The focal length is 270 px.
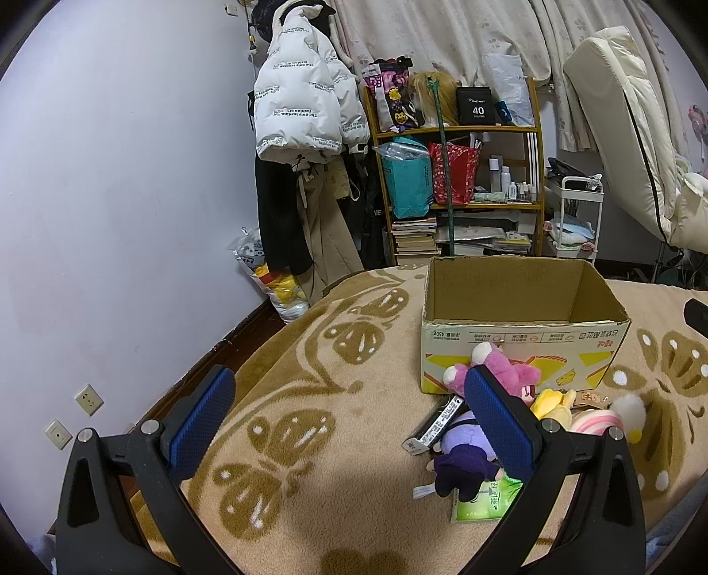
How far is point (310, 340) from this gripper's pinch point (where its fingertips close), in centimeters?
34.2

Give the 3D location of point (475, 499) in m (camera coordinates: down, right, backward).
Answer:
(0.177, 0.105, -0.159)

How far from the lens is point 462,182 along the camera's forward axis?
0.959 meters

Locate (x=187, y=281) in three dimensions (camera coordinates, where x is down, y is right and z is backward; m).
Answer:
(-0.030, -0.639, -0.939)

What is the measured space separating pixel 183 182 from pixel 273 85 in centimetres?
51.4

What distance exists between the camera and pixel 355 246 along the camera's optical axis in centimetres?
116.5

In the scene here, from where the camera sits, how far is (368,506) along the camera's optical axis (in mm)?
197

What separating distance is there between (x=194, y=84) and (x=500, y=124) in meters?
1.295

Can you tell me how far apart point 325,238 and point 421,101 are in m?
0.726

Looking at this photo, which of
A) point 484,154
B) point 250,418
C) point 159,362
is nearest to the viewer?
point 250,418

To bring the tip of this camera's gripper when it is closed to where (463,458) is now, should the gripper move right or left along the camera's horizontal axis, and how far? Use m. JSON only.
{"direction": "right", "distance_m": 0.090}

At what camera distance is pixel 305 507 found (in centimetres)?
20.2

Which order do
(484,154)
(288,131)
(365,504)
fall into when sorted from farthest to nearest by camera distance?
(484,154) > (288,131) > (365,504)

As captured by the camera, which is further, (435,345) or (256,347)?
(256,347)

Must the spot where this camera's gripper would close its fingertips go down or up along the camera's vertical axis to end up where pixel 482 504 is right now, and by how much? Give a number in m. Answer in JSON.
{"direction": "down", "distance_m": 0.144}

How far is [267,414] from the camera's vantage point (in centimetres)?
32.1

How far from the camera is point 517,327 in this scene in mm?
212

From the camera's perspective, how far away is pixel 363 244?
4.018 feet

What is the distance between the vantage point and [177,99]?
2.444 feet

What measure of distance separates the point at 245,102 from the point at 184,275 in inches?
34.99

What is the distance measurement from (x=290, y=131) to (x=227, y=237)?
59.0 cm

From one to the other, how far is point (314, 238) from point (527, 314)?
3.021 feet

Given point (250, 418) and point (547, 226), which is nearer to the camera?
point (250, 418)

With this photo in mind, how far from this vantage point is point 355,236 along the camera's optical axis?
1.216 meters

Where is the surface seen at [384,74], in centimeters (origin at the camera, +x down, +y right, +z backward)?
(-80.8, 12.9, -78.7)

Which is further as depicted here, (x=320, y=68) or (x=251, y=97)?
(x=251, y=97)

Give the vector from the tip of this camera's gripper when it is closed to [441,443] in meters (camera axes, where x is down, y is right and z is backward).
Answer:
(0.110, 0.086, -0.085)
